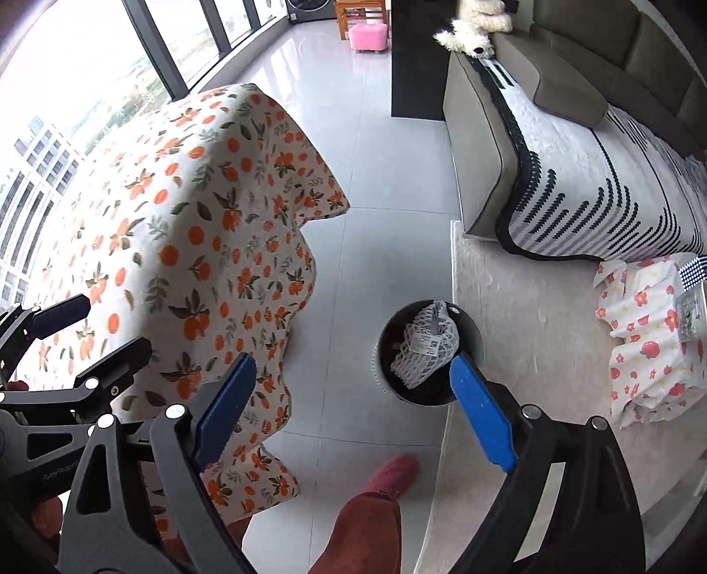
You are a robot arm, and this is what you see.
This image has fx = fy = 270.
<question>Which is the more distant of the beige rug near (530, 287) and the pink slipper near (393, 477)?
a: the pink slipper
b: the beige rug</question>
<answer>b</answer>
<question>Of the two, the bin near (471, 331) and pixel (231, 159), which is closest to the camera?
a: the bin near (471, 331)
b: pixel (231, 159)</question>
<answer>b</answer>
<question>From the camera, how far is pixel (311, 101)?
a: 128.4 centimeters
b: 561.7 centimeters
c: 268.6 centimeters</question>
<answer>a</answer>
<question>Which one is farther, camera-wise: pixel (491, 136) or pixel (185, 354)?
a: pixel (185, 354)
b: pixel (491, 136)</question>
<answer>b</answer>
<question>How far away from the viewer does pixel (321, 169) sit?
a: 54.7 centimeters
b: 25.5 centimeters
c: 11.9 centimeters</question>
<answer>a</answer>
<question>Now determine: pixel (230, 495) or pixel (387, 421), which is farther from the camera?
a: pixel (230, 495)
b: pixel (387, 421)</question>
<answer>b</answer>
